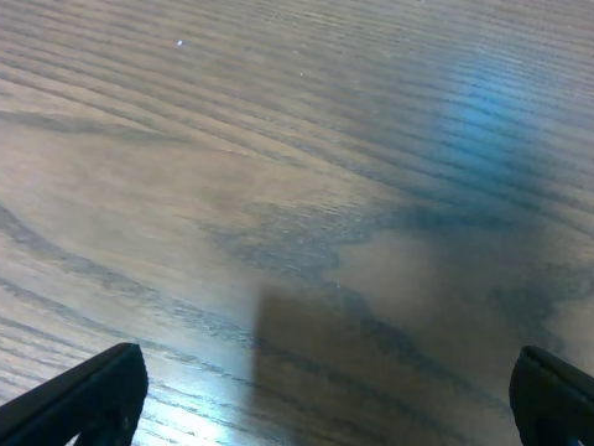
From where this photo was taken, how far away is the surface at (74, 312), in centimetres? Close to 17.1 centimetres.
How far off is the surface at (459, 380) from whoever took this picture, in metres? Its depth is about 0.147 metres.
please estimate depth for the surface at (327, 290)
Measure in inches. That's 6.4 inches.
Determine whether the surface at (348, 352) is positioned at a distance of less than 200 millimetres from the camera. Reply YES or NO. YES
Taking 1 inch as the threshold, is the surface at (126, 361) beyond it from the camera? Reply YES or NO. YES
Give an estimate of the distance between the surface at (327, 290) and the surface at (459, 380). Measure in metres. Close to 0.060 metres.
